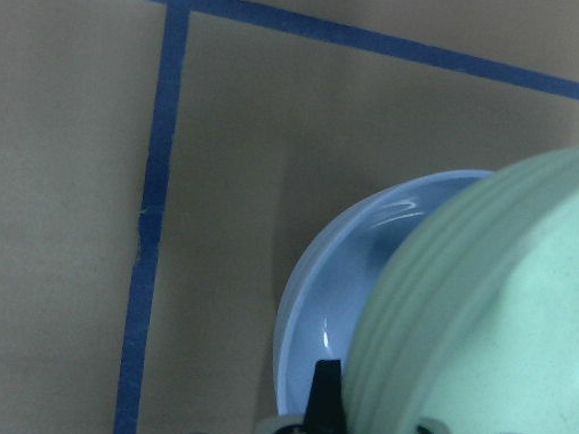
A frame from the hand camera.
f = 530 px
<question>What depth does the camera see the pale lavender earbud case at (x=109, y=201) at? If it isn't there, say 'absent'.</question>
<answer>absent</answer>
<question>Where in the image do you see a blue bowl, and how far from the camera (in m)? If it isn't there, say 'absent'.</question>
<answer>(x=329, y=298), 0.234 metres</answer>
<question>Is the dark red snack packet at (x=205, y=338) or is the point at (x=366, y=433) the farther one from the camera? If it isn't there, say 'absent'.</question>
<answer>absent</answer>
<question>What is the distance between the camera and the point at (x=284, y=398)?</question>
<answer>0.196 metres</answer>
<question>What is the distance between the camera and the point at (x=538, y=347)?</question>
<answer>0.168 metres</answer>
